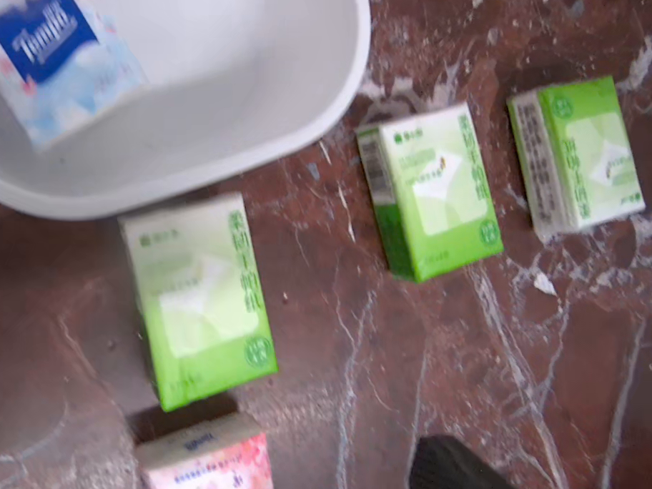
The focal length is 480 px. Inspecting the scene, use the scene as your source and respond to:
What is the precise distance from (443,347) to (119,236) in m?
0.185

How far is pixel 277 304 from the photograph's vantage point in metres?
0.246

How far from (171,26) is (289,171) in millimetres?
89

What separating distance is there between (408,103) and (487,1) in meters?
0.084

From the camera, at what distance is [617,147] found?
31.8 cm

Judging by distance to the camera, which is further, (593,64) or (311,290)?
(593,64)

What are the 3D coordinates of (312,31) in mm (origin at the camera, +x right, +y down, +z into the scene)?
(-6, -86, 207)

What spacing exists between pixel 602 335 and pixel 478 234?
5.32 inches

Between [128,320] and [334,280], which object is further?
[334,280]

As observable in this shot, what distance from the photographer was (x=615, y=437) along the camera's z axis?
0.363m

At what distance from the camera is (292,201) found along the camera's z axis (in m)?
0.249

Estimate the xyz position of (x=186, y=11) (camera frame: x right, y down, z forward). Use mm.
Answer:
(-65, -104, 213)

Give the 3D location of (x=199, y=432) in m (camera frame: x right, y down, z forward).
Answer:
(-0.057, 0.078, 0.215)

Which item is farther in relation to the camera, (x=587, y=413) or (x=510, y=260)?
(x=587, y=413)

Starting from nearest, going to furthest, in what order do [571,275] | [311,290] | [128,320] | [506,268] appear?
1. [128,320]
2. [311,290]
3. [506,268]
4. [571,275]

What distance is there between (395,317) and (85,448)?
16.7 centimetres

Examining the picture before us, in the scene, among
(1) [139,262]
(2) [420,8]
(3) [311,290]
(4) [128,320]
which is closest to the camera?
(1) [139,262]

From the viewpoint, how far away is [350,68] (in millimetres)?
187

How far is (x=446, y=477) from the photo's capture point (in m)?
0.098

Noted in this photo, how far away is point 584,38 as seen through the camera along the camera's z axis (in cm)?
35.5

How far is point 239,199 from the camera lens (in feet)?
0.668

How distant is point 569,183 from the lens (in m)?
0.303

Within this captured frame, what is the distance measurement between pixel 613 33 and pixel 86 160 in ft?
1.136
